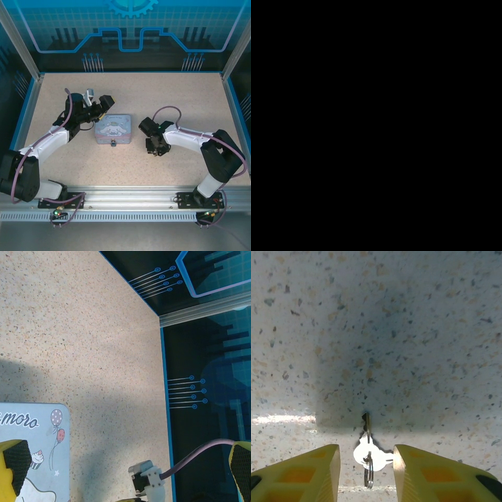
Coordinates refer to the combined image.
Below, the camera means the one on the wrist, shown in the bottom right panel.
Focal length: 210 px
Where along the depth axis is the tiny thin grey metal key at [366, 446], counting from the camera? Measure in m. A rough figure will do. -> 0.11
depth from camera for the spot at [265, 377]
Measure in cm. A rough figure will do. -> 10
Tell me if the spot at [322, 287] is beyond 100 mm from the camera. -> No.
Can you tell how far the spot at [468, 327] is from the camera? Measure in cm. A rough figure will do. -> 9
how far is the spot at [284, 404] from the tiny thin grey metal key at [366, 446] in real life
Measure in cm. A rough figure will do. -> 5
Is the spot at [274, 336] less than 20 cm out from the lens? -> Yes.
